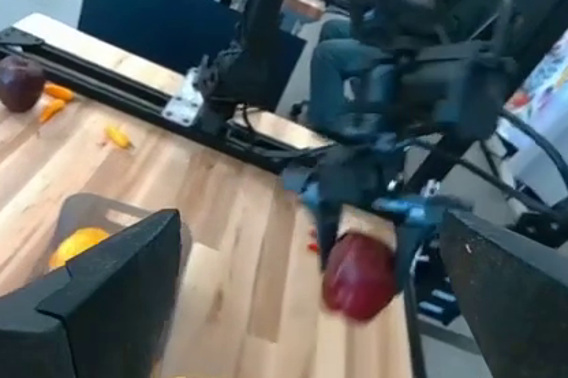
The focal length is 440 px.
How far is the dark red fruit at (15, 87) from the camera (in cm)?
61.8
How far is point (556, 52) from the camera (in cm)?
334.6
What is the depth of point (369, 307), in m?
0.410
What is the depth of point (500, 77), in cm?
35.6
